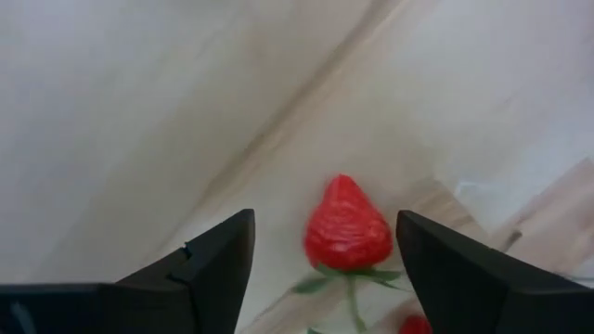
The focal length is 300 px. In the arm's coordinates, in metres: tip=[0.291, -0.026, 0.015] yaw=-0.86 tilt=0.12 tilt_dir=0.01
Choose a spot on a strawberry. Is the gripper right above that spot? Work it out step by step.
Strawberry: pixel (348, 227)
Going straight down, the gripper lands at: (327, 222)
Gap right in the image ≈ 0.005 m
Gap up in the image ≈ 0.002 m
Image right, in the arm's axes = (cos(yaw), sin(yaw)) = (cos(-0.86), sin(-0.86)) = (0.652, -0.758)
Image up, in the arm's axes = (-sin(yaw), cos(yaw)) = (0.758, 0.652)
Move = gap right · image right + gap up · image up = 0.005 · (0.652, -0.758) + 0.002 · (0.758, 0.652) = (0.005, -0.002) m
New position = tip + move = (0.291, -0.026) + (0.005, -0.002) = (0.296, -0.028) m
Length of the move = √(0.005² + (-0.002)²) = 0.005 m
Lined up (within 0.02 m)? 0.005 < 0.02, so yes
